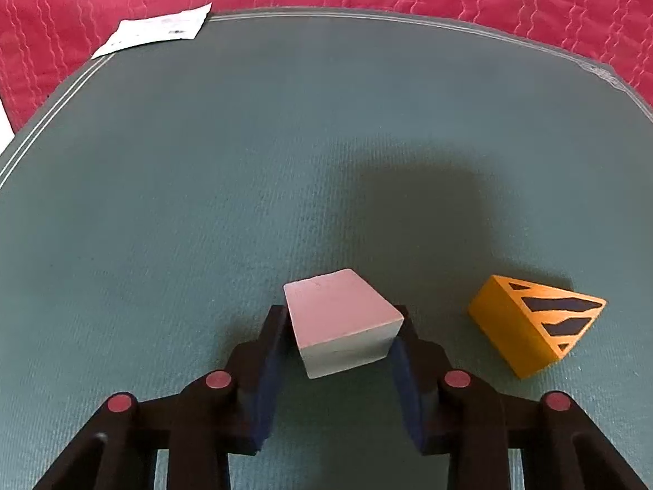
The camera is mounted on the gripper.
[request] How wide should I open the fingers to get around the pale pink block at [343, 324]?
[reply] about 3.2 cm
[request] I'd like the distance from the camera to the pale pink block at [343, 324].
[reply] about 9.9 cm
